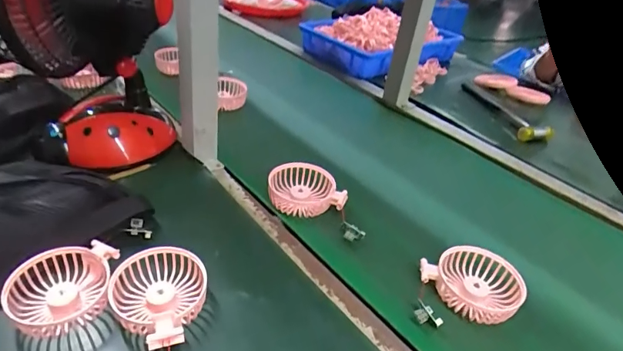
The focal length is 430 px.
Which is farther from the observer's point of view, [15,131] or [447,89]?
[447,89]

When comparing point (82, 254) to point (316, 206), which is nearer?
point (82, 254)

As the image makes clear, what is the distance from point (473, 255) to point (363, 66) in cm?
56.9

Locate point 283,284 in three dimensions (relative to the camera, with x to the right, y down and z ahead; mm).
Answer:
(-30, 116, 456)

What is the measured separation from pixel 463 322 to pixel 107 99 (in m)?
0.556

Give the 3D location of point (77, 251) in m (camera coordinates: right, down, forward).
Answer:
(-0.236, 0.076, 0.420)

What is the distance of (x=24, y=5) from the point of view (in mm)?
468

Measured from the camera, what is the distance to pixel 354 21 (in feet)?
3.328

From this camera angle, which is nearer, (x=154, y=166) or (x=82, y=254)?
(x=82, y=254)

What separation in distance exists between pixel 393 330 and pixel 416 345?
0.081 feet

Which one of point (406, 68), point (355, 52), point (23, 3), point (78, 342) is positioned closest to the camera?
point (78, 342)

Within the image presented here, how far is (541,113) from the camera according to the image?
970 mm

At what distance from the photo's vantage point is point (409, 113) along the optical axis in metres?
0.857

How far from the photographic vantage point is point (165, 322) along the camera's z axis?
0.370 metres

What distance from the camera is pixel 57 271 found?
42.3 centimetres

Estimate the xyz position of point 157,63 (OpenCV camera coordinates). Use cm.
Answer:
(-32.5, -23.5, 88.5)

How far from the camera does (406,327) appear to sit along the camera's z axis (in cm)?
44.9

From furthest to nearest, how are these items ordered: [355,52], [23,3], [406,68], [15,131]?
[355,52], [406,68], [15,131], [23,3]

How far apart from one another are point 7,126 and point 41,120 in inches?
1.65

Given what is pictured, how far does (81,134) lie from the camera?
1.860 ft

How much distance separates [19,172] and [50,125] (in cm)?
14.1

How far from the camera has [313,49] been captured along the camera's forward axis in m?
1.047

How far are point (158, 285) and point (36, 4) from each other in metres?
0.351
